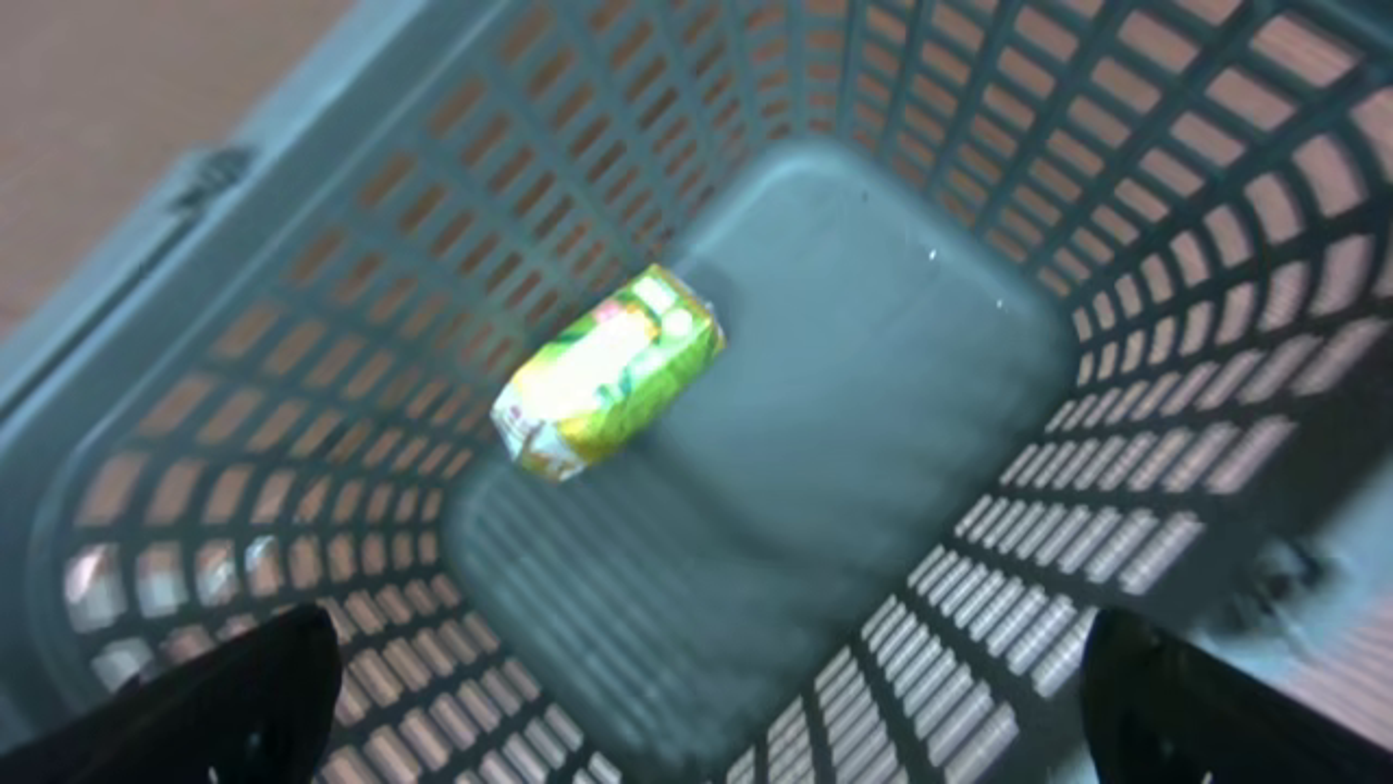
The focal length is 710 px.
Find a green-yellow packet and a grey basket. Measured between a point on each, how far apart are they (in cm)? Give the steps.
Green-yellow packet: at (601, 380), depth ≈ 39.1 cm
Grey basket: at (819, 608), depth ≈ 39.7 cm
Offset in the image plane ≈ 17.6 cm
Depth offset = 39.7 - 39.1 = 0.6 cm
Total distance = sqrt(offset in the image plane^2 + depth offset^2) = sqrt(17.6^2 + 0.6^2) = 17.6 cm
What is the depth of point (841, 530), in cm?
40.3
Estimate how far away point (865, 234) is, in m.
0.43
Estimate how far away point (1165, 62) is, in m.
0.24
